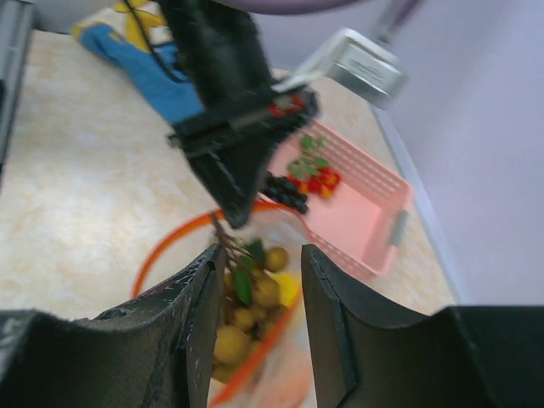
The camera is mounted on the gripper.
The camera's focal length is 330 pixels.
Prompt: How far does the camera sit from the spot at (1, 103)? I need it in millimeters. Use a full sentence.
Response: The distance from the camera to the spot at (1, 103) is 487 millimeters.

Prompt: How far is the spot at (142, 195) from the spot at (220, 273)? I need it in millimeters. Use a full sentence.
Response: Between the spot at (142, 195) and the spot at (220, 273), the distance is 409 millimeters.

Prompt: Find the depth of the spot at (220, 273). I need it in millimeters. Use a full sentence.
Response: The camera sees the spot at (220, 273) at a depth of 129 millimeters.

